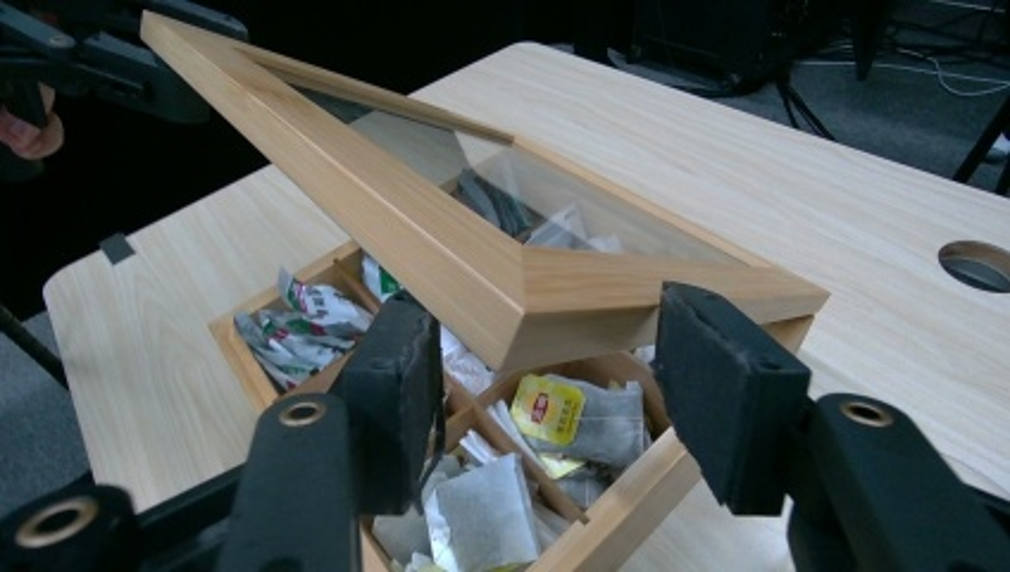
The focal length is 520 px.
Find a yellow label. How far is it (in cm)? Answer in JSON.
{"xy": [549, 401], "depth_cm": 24.6}
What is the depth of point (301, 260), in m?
0.437
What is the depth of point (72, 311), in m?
0.430
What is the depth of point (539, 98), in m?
0.576
